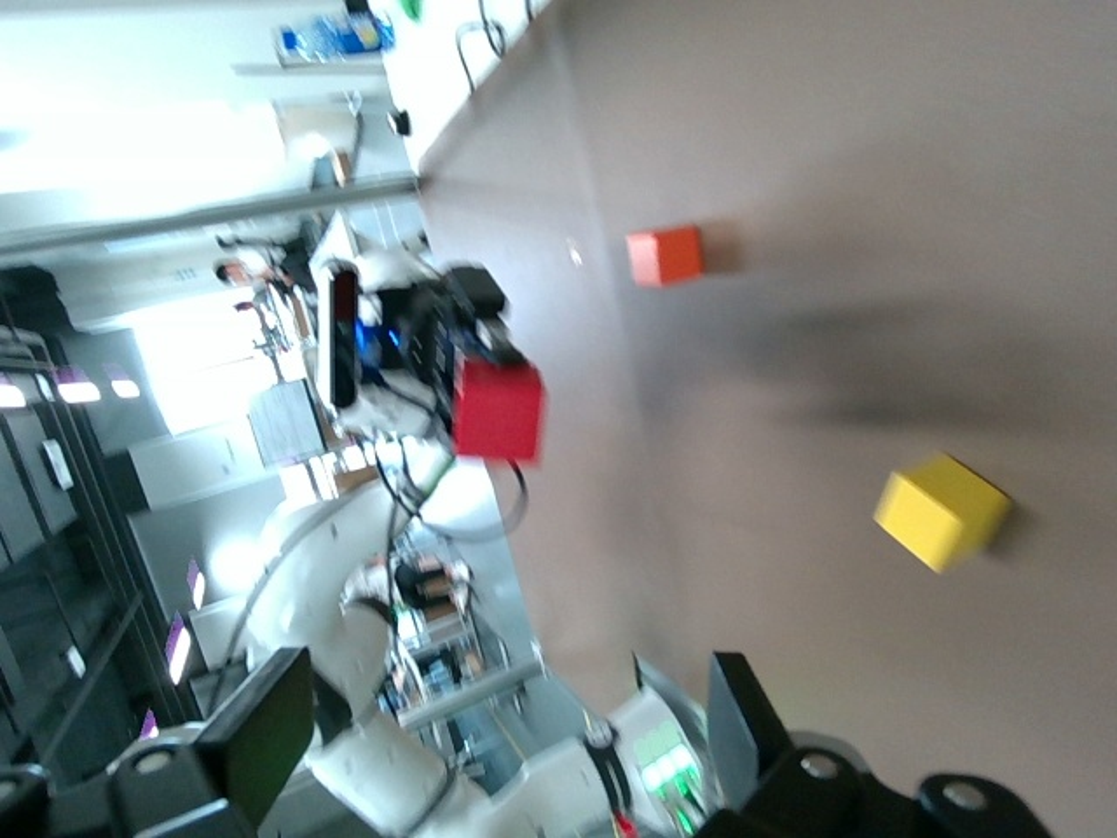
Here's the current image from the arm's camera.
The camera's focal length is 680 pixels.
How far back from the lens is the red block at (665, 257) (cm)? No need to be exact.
62
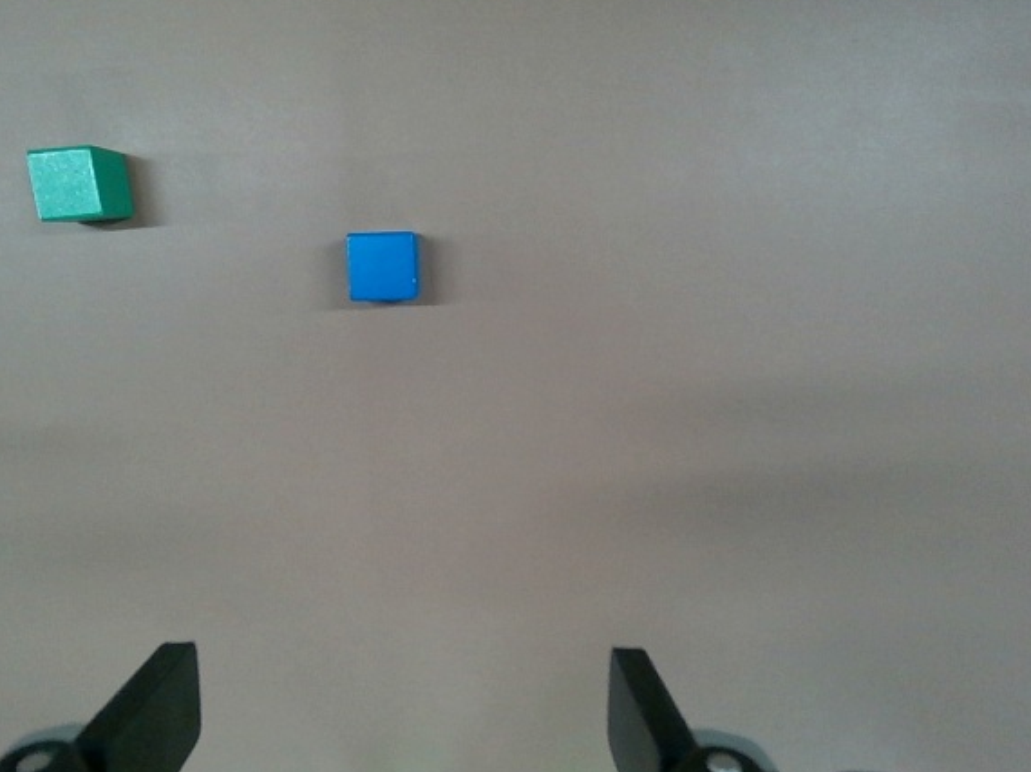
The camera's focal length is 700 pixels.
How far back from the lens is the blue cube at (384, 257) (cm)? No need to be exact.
51
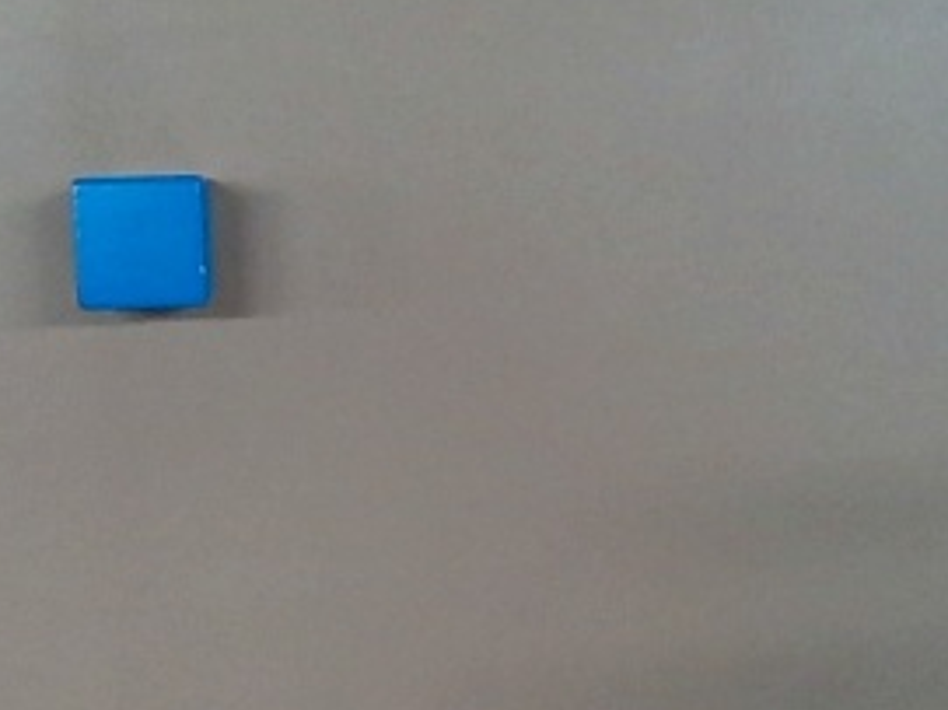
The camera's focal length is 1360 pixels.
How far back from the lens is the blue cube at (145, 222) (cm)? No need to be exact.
51
